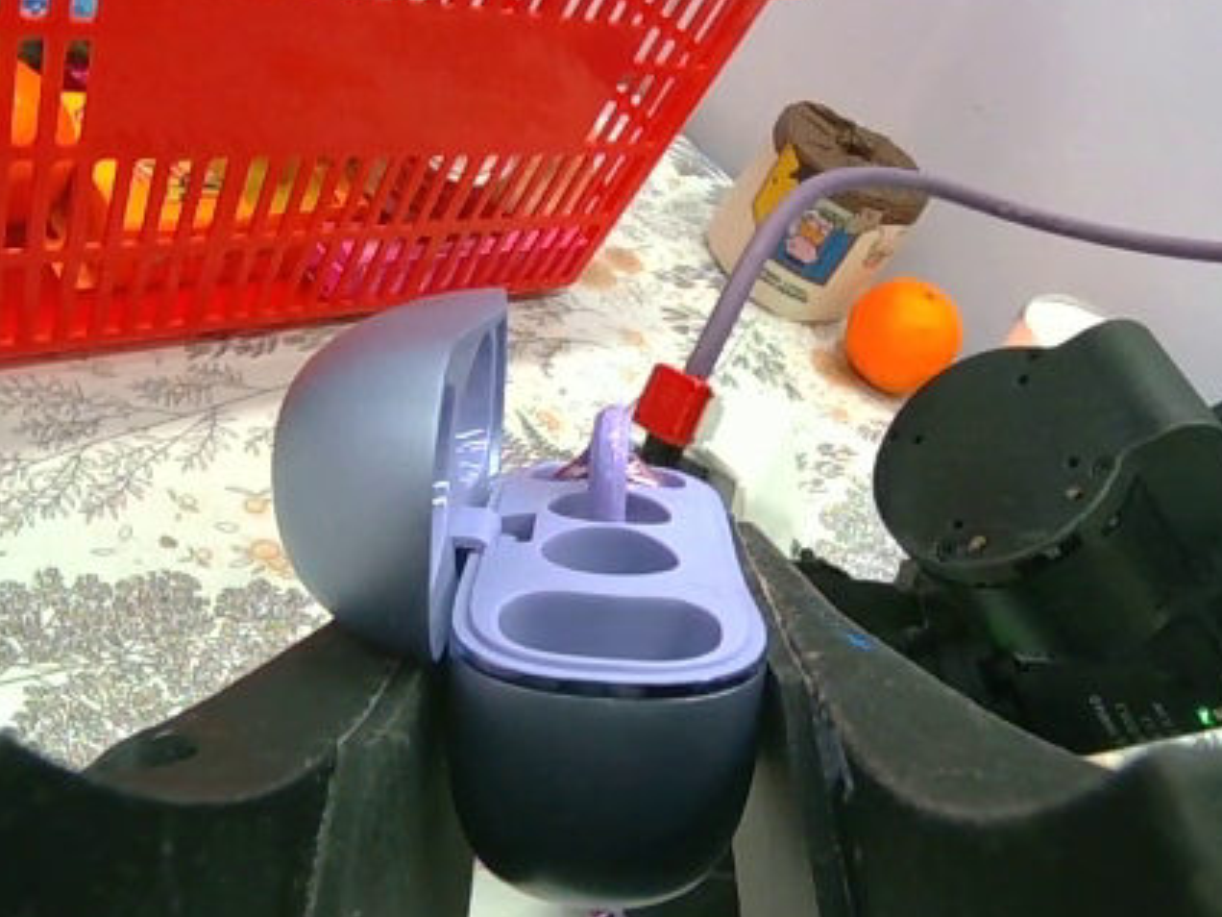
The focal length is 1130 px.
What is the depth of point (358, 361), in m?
0.092
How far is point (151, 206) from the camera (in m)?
0.434
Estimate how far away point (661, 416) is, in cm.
30.6
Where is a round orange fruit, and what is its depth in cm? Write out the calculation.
Pixel: (906, 324)
Edges: (852, 366), (950, 300)
Size in pixels = √((950 − 852)² + (366 − 300)²) = 118 px
Actual size ≈ 7.7 cm
Distance = focal length × actual size / size in pixels = 1130 × 7.7 / 118 = 73.7 cm
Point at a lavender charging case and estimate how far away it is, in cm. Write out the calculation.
Pixel: (577, 630)
Edges: (371, 318), (715, 861)
Size in pixels = √((715 − 371)² + (861 − 318)²) = 643 px
Actual size ≈ 5.5 cm
Distance = focal length × actual size / size in pixels = 1130 × 5.5 / 643 = 9.7 cm
